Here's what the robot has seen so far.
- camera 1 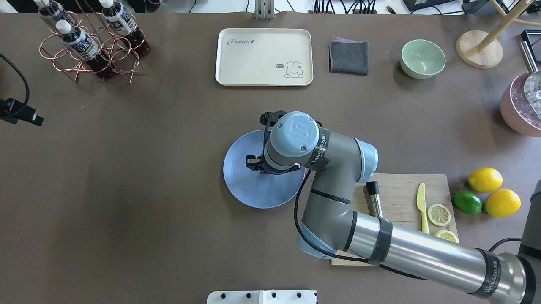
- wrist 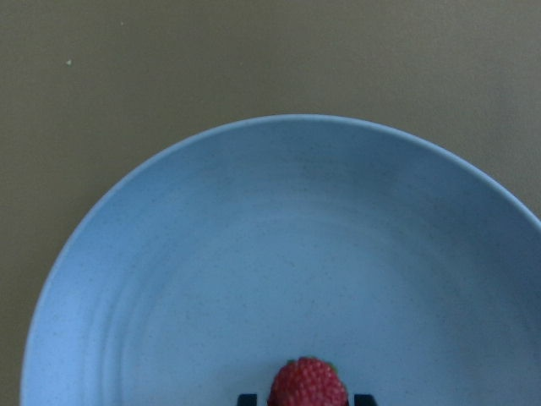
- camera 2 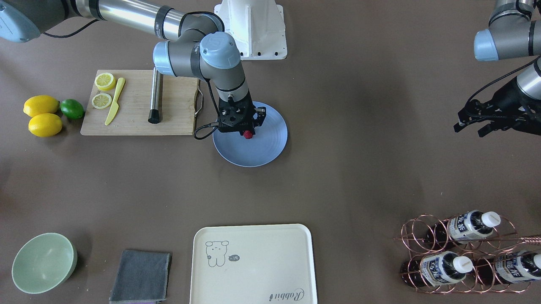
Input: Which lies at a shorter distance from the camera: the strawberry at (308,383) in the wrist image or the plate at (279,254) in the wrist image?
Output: Going with the strawberry.
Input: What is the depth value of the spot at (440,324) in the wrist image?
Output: 158 millimetres from the camera.
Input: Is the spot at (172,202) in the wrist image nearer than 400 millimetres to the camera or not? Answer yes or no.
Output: yes
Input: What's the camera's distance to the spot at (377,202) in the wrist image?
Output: The depth is 163 millimetres.
